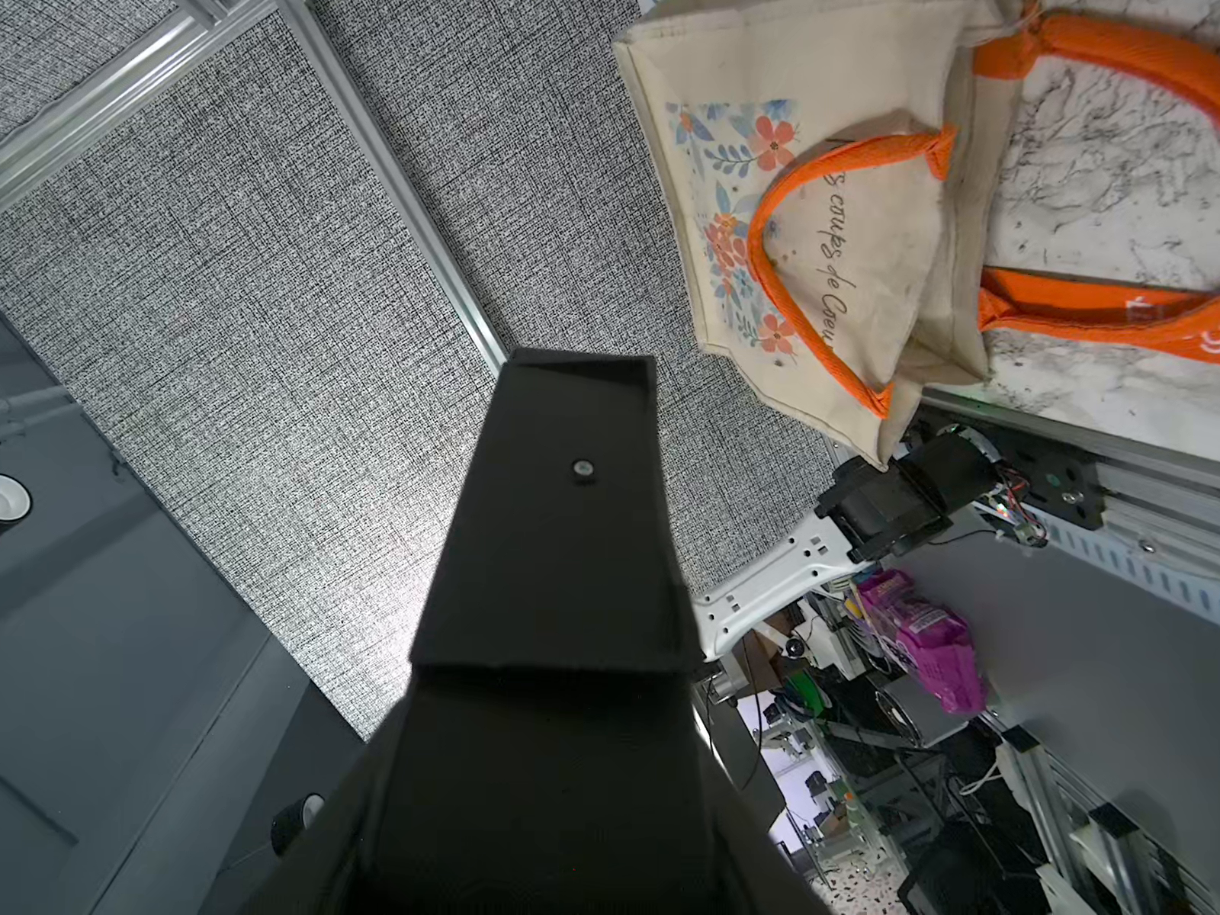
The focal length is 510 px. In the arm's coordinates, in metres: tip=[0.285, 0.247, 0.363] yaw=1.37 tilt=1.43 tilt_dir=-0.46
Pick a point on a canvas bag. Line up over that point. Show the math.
Canvas bag: at (871, 262)
Spot straight below the gripper: right of the image
Gap right in the image ≈ 0.005 m (measured in the arm's xy plane; from this camera angle, the point appears left of the landing spot)
Gap up in the image ≈ -0.317 m
Image right, in the arm's axes = (cos(yaw), sin(yaw)) = (cos(1.37), sin(1.37)) = (0.199, 0.980)
Image up, in the arm's axes = (-sin(yaw), cos(yaw)) = (-0.980, 0.199)
Move = gap right × image right + gap up × image up = 0.005 × (0.199, 0.980) + (-0.317) × (-0.980, 0.199) = (0.312, -0.058) m
Target = tip + move = (0.285, 0.247) + (0.312, -0.058) = (0.597, 0.189) m
Distance to move = √(0.312² + (-0.058)²) = 0.317 m
Lined up already (within 0.02 m)? 0.317 ≥ 0.02, so no
